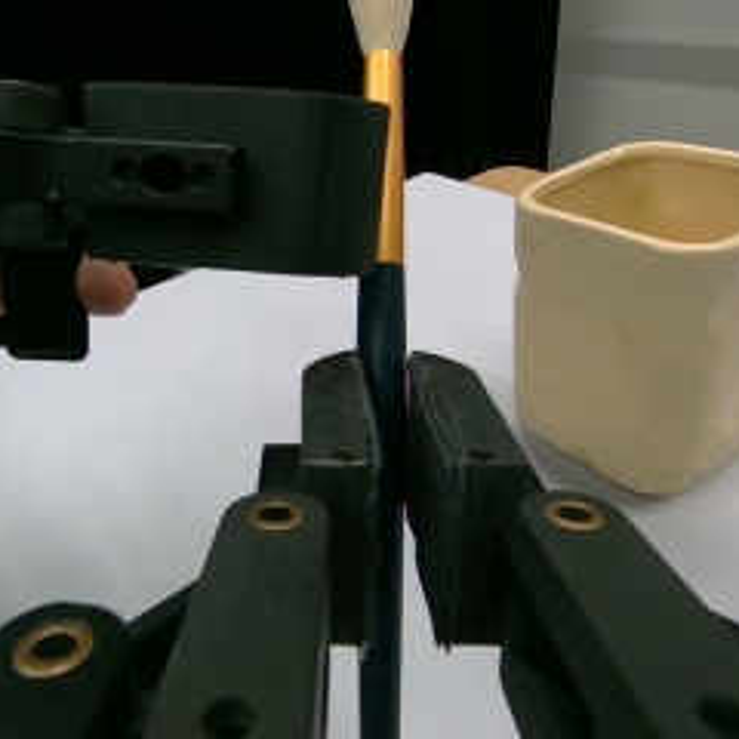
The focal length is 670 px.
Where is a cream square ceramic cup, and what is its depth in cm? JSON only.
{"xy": [645, 303], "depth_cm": 20.9}
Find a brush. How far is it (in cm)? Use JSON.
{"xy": [377, 300], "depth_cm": 9.0}
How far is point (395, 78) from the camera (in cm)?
9.4
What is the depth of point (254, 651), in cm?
5.1
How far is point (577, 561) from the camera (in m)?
0.061
